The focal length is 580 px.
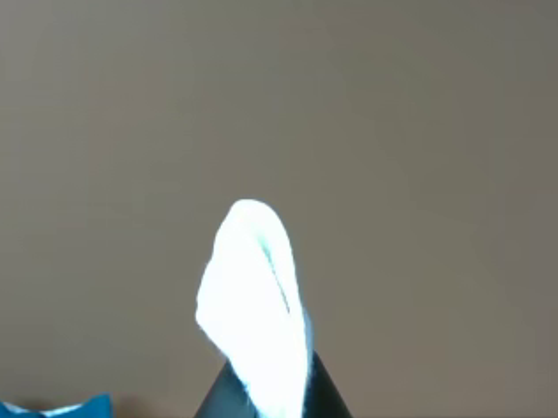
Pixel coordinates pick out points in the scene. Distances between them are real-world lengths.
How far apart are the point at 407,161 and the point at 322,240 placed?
130 millimetres

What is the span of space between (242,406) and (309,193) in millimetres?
545

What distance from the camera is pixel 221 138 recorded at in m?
0.577

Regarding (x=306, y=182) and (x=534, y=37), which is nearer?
(x=534, y=37)

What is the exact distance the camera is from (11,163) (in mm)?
580

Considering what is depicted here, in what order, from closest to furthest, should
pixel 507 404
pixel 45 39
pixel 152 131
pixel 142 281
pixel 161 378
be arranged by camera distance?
pixel 45 39 < pixel 152 131 < pixel 142 281 < pixel 161 378 < pixel 507 404

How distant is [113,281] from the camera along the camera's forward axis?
660 millimetres

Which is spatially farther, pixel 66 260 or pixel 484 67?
pixel 66 260

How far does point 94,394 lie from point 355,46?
54.4 cm

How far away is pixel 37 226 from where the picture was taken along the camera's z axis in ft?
2.030

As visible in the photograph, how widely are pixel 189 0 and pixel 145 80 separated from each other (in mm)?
88

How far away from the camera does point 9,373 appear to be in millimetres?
721

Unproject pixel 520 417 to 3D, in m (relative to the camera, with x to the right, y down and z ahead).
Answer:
(0.338, 0.292, 0.819)

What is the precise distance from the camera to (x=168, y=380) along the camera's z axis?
2.442ft

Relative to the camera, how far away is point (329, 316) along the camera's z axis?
2.313 ft

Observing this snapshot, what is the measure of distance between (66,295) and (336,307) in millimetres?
317

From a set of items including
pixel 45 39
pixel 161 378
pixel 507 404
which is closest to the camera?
pixel 45 39

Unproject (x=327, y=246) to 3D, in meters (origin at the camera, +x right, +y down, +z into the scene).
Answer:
(0.055, 0.041, 0.653)

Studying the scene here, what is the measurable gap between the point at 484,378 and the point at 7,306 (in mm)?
608

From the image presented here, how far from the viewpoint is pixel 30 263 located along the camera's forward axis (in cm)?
64.3

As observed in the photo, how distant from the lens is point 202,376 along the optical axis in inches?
29.31

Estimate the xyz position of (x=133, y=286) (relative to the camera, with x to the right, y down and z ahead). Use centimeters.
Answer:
(-16.8, 8.9, 66.6)

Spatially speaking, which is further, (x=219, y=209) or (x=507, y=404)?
(x=507, y=404)
